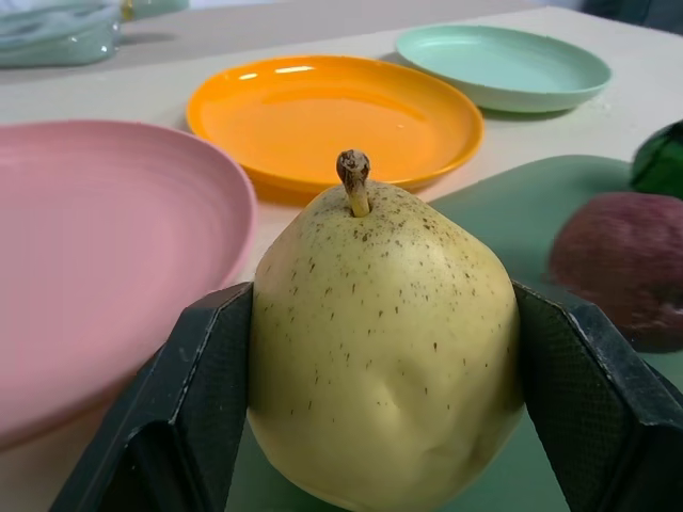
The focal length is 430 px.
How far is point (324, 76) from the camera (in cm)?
35.1
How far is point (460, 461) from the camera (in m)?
0.078
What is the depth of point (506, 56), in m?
0.447
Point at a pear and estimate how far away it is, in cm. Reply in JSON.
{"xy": [385, 395], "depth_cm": 7.3}
